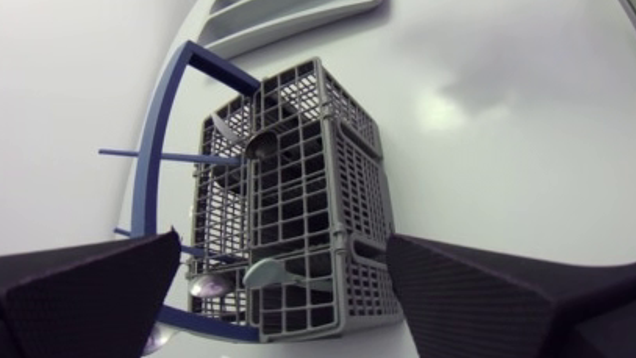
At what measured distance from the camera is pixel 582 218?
23.2 cm

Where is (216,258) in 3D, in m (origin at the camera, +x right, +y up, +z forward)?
(-0.082, -0.066, 0.277)

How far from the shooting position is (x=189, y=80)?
0.666 m

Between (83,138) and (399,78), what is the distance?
624mm

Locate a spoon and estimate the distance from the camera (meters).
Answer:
(271,272), 0.223 meters

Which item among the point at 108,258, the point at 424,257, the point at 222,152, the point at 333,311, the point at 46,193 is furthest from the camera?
the point at 46,193

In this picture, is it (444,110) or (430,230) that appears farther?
(444,110)

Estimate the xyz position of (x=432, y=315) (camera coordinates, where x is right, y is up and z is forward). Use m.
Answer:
(0.029, -0.035, 0.082)

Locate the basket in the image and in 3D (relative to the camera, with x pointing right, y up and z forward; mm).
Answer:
[296, 193], at (-16, -10, 262)

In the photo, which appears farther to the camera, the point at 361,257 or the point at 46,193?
the point at 46,193

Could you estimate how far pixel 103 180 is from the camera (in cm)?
64.6

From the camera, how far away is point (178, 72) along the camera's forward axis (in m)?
0.233

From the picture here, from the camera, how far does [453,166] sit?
0.316 meters

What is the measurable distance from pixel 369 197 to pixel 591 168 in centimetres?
20.2

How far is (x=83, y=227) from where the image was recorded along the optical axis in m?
0.592

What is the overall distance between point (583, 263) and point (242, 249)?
0.272 meters

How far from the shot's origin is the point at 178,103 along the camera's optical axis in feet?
2.144

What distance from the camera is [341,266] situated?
214 millimetres

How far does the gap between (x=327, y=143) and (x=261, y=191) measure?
0.207 feet
